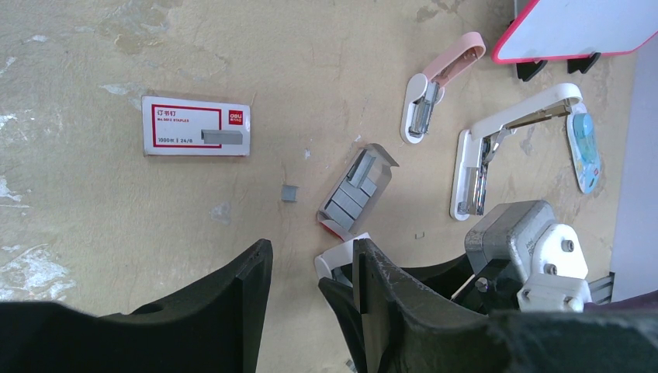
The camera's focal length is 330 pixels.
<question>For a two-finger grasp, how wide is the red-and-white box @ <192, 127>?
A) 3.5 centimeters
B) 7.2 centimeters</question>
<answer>A)</answer>
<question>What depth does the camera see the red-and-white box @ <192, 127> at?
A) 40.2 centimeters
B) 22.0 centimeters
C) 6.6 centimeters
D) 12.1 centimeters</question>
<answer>B)</answer>
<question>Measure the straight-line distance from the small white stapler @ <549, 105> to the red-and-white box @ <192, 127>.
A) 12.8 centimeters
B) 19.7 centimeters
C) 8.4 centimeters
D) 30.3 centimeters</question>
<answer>D)</answer>
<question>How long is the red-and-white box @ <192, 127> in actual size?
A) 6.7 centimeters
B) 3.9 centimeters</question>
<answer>A)</answer>
